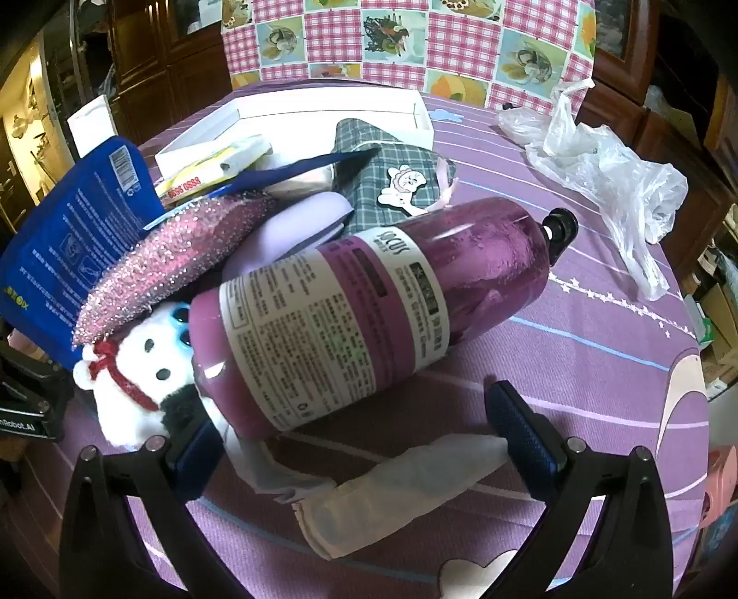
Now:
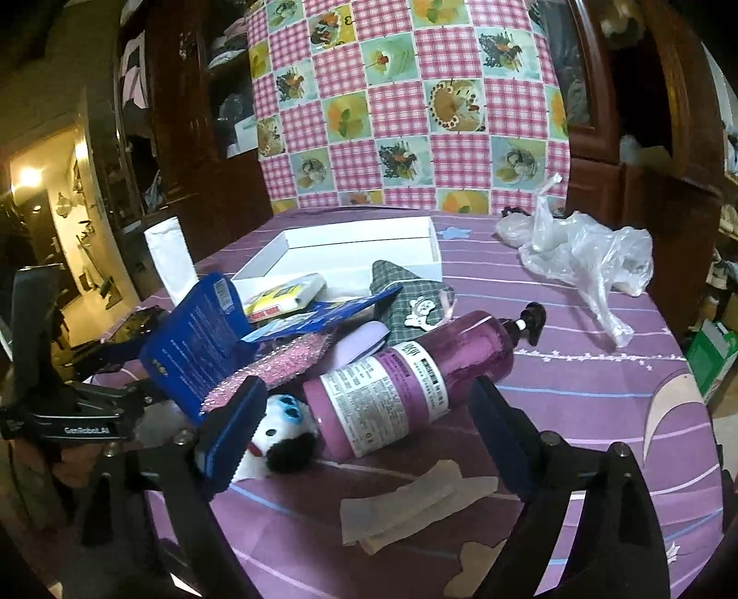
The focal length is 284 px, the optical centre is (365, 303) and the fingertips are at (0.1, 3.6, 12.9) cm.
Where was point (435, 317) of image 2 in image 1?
[425, 197]
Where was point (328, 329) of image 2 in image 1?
[245, 191]
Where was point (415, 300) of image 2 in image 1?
[397, 169]
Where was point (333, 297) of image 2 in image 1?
[278, 164]
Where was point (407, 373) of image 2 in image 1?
[382, 291]
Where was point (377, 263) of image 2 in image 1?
[344, 121]
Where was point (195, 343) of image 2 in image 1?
[72, 248]
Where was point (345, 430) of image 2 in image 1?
[256, 399]
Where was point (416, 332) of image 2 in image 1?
[395, 215]
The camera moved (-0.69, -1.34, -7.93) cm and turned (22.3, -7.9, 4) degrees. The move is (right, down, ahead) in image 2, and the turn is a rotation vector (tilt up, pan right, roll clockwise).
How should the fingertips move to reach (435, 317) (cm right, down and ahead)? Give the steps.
Same point in image 1: (425, 197)
Lens distortion: small
Corrected for the turn = (425, 197) rotated by (-22.3, 7.9, -4) degrees = (459, 305)
Disparity in x = 459 - 435 = 24 px
Pixels from centre = 459 - 365 = 94 px
Depth = (focal length · move right - pixels from centre · move ahead) / disparity = (284 · (-0.69) - 94 · (-7.93)) / 24 = (-195.96 - (-745.42)) / 24 = 549.46 / 24 = 22.9 cm
Right of the camera = (x - centre x) · depth / focal length = (435 - 365) · 22.9 / 284 = 5.6 cm
Down from the camera = (y - centre y) · depth / focal length = (317 - 303) · 22.9 / 284 = 1.1 cm
From the fingertips = (right, down, depth) - fingertips = (5.6, 1.1, 22.9) - (0.1, 3.6, 12.9) = (5.5, -2.5, 10.0) cm
Would closing now pinch that exact spot? no
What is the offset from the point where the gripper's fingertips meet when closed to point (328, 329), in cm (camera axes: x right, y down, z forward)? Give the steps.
Same point in image 1: (245, 191)
Lens distortion: too large to triangulate
Estimated depth ≈ 17.4 cm
Right of the camera = (x - centre x) · depth / focal length = (328 - 365) · 17.4 / 284 = -2.3 cm
Down from the camera = (y - centre y) · depth / focal length = (329 - 303) · 17.4 / 284 = 1.6 cm
From the fingertips = (right, down, depth) - fingertips = (-2.3, 1.6, 17.4) - (0.1, 3.6, 12.9) = (-2.4, -2.0, 4.5) cm
Would closing now pinch that exact spot? no
